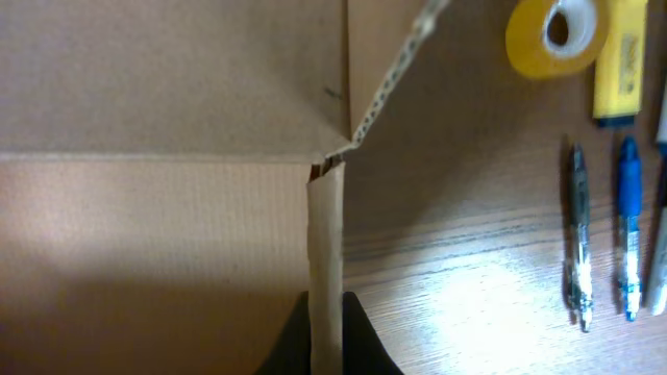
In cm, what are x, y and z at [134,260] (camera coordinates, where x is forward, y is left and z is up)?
(19.5, 11.6, -4.2)

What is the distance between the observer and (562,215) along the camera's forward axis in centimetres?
24.1

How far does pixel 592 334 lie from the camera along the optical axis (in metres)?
0.27

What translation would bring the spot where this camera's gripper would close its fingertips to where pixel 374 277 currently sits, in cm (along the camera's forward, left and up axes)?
(12.8, -2.7, -2.5)

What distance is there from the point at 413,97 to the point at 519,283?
15.7 centimetres

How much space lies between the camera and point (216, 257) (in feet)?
0.65

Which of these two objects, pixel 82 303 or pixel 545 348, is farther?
pixel 545 348

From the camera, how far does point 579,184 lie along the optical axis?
23.2 centimetres

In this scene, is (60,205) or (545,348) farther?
(545,348)

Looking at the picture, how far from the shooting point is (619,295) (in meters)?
0.26

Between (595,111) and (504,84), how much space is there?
0.07 m

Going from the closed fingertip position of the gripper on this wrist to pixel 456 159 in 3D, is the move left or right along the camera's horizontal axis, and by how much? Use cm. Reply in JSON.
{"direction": "right", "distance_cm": 8.0}

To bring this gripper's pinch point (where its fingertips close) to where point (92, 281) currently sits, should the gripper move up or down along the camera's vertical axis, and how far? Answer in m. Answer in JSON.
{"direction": "down", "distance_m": 0.021}

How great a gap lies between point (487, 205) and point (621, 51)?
0.414ft

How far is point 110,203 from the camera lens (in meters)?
0.19

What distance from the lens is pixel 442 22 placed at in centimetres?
20.2

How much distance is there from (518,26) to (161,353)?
0.30m

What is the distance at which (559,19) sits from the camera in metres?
0.21

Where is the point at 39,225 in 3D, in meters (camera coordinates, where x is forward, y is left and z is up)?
(0.186, 0.164, -0.021)

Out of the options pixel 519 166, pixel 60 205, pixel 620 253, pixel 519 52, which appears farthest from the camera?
pixel 620 253

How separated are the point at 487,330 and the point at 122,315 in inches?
9.68

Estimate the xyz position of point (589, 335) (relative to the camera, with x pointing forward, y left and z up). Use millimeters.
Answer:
(265, -201, -117)

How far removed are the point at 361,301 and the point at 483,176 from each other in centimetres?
11.6

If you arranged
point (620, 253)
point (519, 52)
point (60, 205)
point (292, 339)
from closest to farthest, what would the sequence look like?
point (292, 339), point (60, 205), point (519, 52), point (620, 253)

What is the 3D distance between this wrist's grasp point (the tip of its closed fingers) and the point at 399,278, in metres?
0.14

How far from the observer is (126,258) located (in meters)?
0.19

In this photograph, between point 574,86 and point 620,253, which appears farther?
point 620,253
